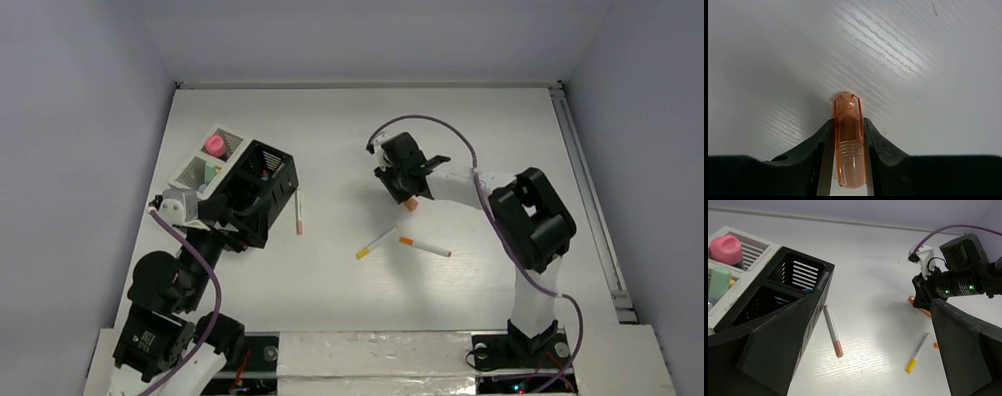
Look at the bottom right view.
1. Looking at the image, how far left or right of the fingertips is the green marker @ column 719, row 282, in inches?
left by 8.5
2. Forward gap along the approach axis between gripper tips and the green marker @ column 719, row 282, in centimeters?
9.6
